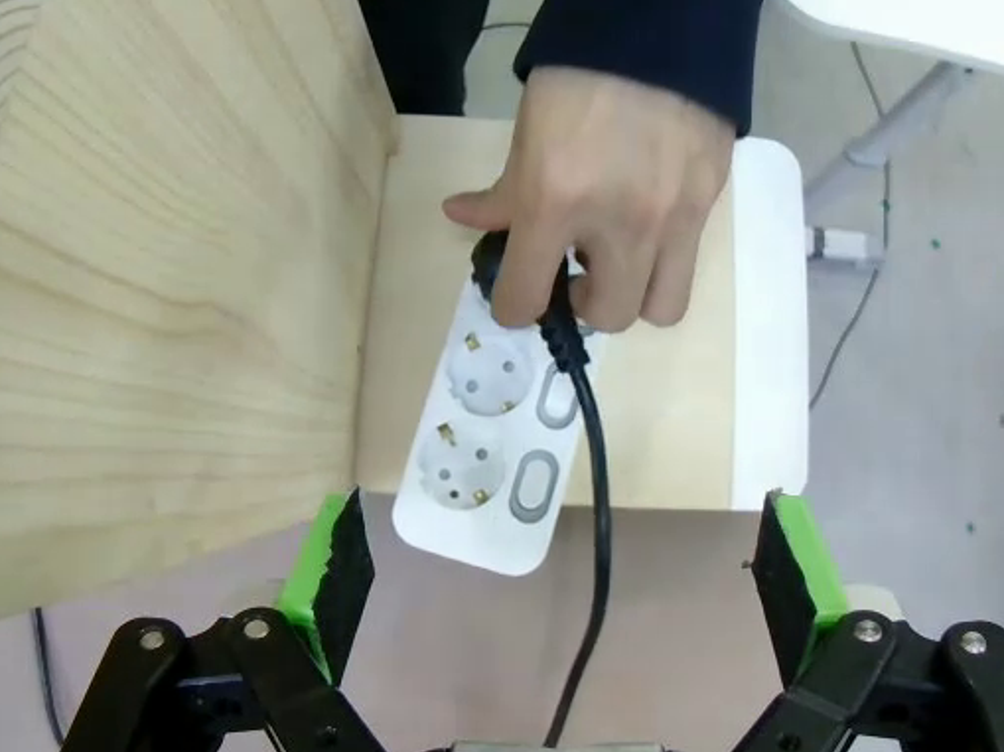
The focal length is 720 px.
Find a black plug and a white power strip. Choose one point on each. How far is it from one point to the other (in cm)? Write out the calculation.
Black plug: pixel (559, 328), depth ≈ 28.1 cm
White power strip: pixel (480, 496), depth ≈ 29.7 cm
Gap in the image plane ≈ 7.9 cm
Depth gap = 29.7 - 28.1 = 1.6 cm
Total distance = √(gap in the image plane² + depth gap²) = √(7.9² + 1.6²) = 8.1 cm
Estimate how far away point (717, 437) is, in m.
0.344
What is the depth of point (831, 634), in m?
0.088
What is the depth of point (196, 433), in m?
0.161
